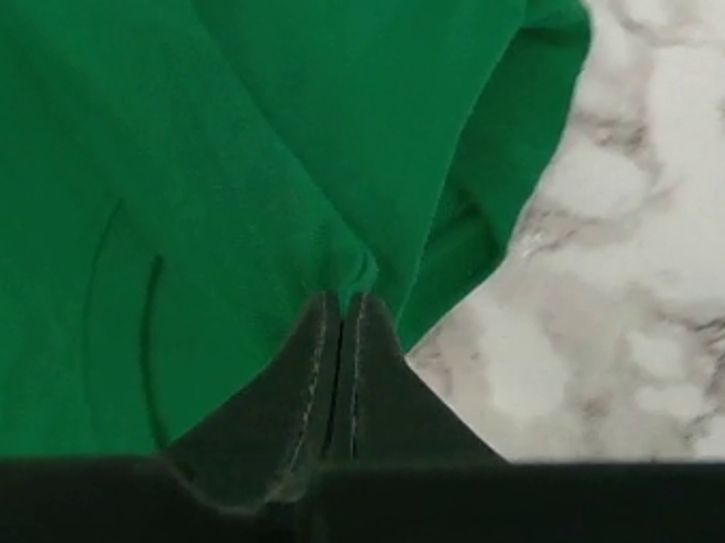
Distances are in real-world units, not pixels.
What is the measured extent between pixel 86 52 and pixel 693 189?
0.698 feet

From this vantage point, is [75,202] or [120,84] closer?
[120,84]

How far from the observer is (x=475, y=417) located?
30.6 cm

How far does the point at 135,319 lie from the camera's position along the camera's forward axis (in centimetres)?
27.0

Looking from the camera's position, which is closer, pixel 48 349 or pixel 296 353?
pixel 296 353

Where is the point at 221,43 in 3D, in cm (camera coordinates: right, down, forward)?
(-4.4, -7.1, 25.8)

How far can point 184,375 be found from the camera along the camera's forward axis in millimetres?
272

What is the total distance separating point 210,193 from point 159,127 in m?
0.024

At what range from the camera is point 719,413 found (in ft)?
1.039

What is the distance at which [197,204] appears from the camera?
22.9 centimetres

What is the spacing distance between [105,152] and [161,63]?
3.3cm

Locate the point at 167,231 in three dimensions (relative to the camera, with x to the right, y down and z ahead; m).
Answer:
(-0.055, -0.011, 0.240)

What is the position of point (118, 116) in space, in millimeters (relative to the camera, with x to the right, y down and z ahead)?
(-68, -43, 232)

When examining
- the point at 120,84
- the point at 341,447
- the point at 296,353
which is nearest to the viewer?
the point at 341,447

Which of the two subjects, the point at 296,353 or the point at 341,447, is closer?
the point at 341,447

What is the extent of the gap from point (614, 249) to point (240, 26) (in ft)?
0.501

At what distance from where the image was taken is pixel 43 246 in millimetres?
268

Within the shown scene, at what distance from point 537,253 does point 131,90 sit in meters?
0.150

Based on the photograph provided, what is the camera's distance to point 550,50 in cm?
27.2

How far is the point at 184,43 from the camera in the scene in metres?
0.237

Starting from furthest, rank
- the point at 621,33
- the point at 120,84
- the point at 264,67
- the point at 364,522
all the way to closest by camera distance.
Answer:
the point at 621,33
the point at 264,67
the point at 120,84
the point at 364,522

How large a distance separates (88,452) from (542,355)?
15.8 centimetres

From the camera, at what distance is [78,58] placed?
9.10 inches
